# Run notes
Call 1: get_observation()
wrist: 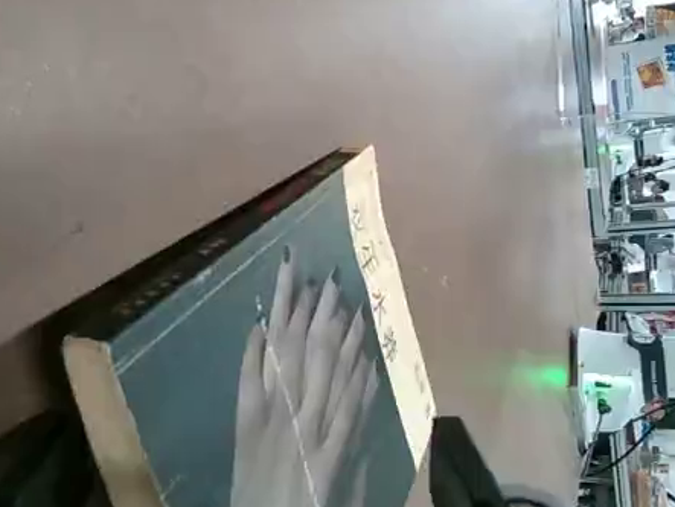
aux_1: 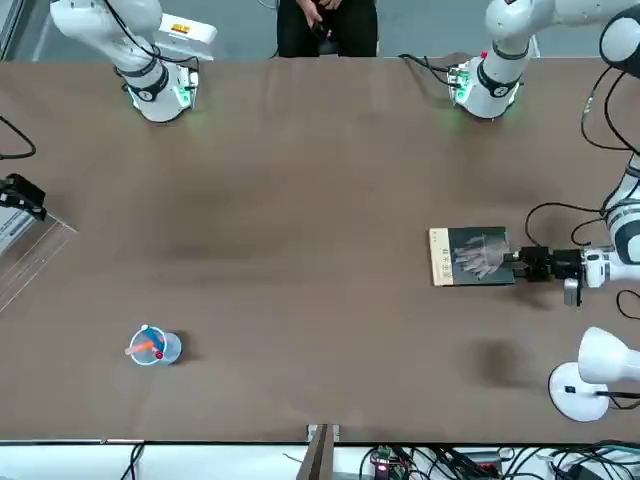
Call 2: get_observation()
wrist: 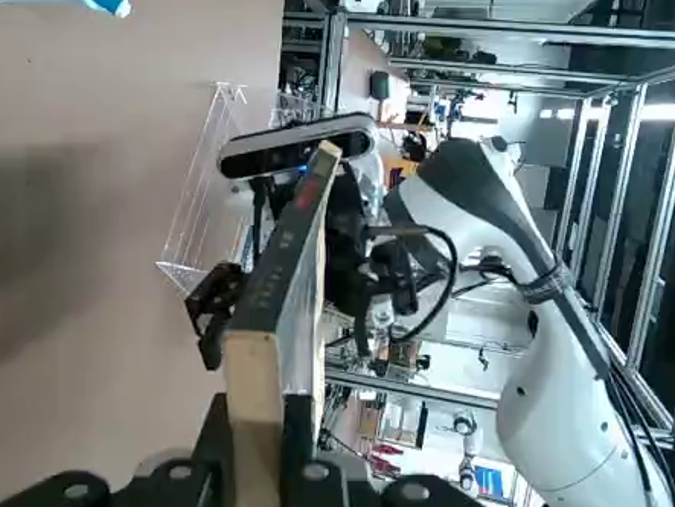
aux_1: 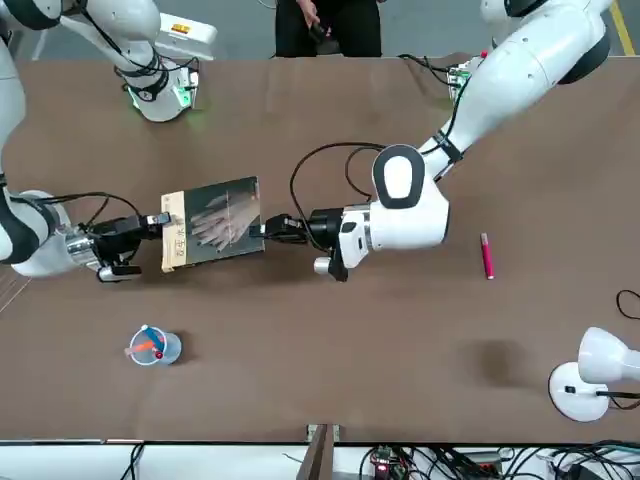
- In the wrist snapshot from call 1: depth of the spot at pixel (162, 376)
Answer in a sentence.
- The spot at pixel (162, 376) sits about 13.7 cm away.
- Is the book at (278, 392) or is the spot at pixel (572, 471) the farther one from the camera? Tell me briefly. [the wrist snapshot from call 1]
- The spot at pixel (572, 471), by depth.
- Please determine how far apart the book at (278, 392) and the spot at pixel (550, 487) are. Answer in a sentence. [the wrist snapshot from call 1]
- My estimate is 77.6 cm.
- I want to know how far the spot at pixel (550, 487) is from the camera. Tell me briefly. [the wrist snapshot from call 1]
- 84.4 cm from the camera.
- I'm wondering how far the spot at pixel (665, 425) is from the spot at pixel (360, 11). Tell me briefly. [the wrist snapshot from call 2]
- Around 163.9 cm.
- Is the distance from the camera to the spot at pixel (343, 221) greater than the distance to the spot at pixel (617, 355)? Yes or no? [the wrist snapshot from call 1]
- no
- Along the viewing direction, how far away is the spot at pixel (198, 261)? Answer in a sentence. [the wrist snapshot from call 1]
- It's roughly 16.5 cm from the lens.
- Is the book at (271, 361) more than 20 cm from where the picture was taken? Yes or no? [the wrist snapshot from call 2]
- no
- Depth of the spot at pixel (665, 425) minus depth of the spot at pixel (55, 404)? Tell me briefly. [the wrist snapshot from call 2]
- Roughly 130.2 cm farther from the camera.
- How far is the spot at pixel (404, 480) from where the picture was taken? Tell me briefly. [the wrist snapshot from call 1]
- About 29.2 cm.
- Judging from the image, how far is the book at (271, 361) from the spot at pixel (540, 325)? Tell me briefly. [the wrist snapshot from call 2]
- approx 51.4 cm
